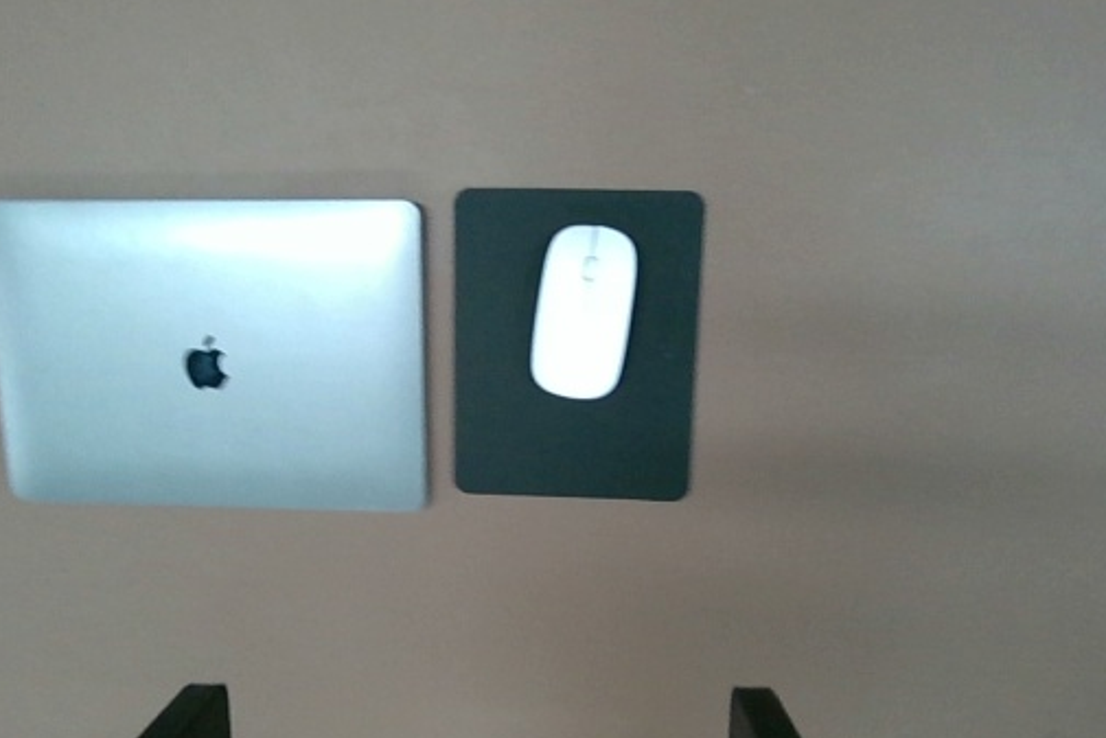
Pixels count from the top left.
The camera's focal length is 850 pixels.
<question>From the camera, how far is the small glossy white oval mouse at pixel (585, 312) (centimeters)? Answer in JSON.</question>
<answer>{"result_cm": 55}</answer>
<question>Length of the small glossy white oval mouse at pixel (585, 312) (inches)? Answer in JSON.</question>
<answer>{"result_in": 4}</answer>
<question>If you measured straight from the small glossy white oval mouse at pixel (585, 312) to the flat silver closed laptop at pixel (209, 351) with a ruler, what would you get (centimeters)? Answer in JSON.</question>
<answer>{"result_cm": 26}</answer>
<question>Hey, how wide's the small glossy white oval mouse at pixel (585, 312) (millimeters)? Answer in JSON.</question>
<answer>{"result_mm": 61}</answer>
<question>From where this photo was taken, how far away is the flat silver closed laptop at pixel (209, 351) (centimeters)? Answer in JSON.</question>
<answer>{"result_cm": 58}</answer>
